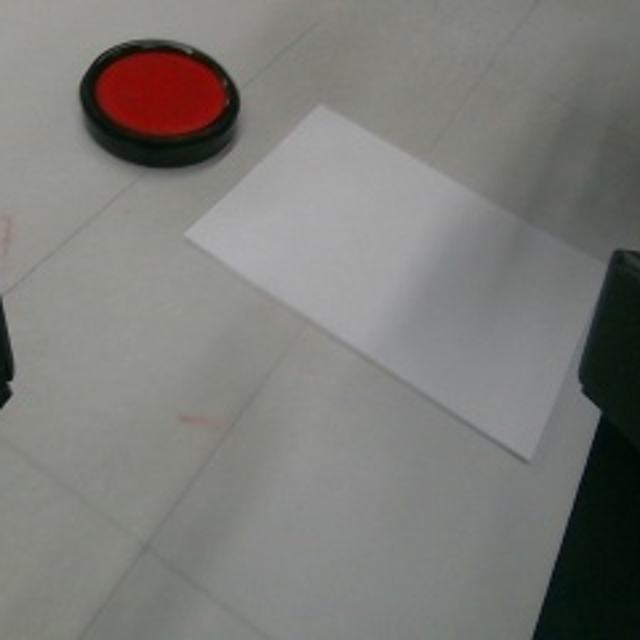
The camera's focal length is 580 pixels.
For this image, determine the depth of the paper. No need to be exact. -> 0.23 metres.
Let me know the length of the paper. No need to be exact. -> 0.15 metres.
